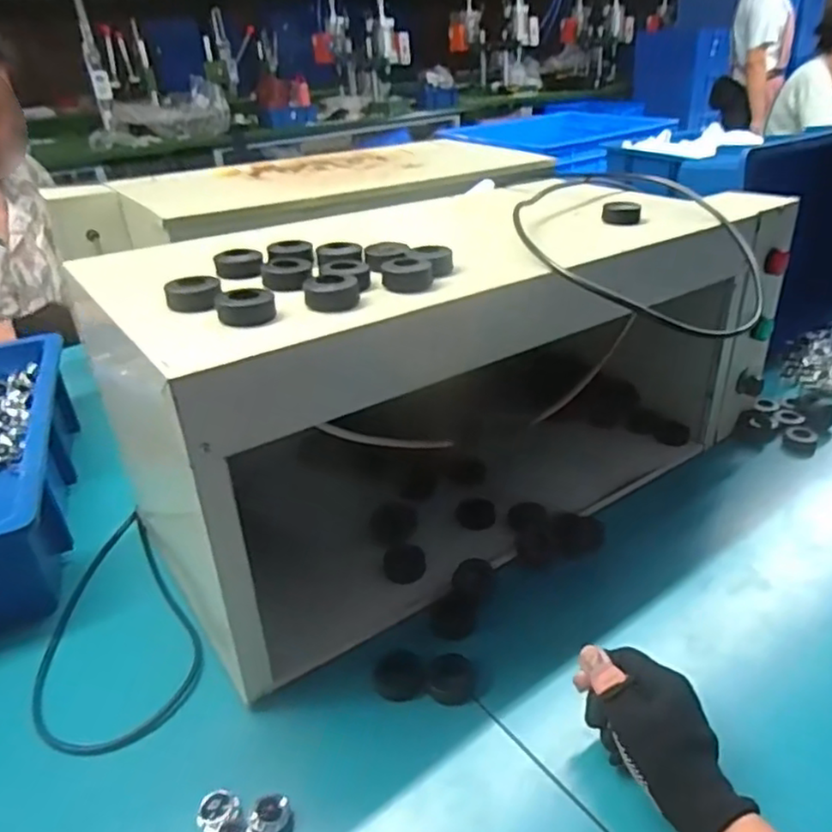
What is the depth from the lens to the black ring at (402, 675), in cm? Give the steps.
Opposite edges: (372, 677), (426, 677)
Real size across the line of sight ~ 4.1 cm
Size in the image = 426 - 372 = 54 px
Focal length ~ 660 px
Depth = focal length * real size / size in the image = 660 * 4.1 / 54 = 50.1 cm
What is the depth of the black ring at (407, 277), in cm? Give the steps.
Opposite edges: (381, 275), (433, 275)
Real size across the line of sight ~ 3.9 cm
Size in the image = 433 - 381 = 52 px
Depth = focal length * real size / size in the image = 660 * 3.9 / 52 = 49.5 cm
